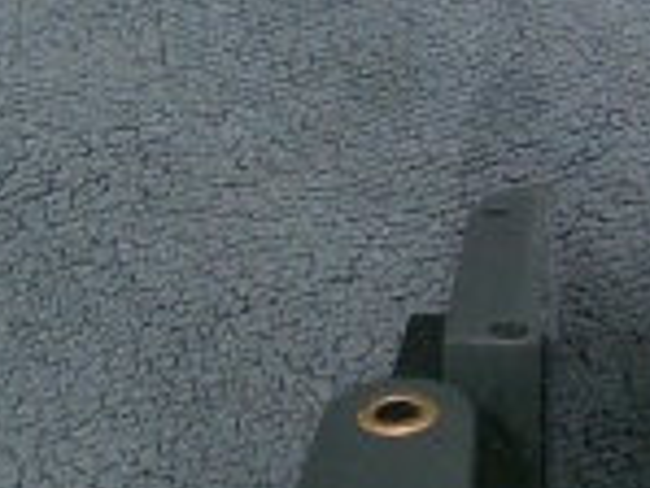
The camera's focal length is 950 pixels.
lens-to-towel at (167, 89) distance (centimeters)	12.4
the point at (599, 237) distance to camera (centimeters)	10.2
viewer distance to the point at (150, 368) (centimeters)	10.4
depth reading for the point at (320, 154) (centimeters)	11.4
the point at (115, 381) camera distance (centimeters)	10.4
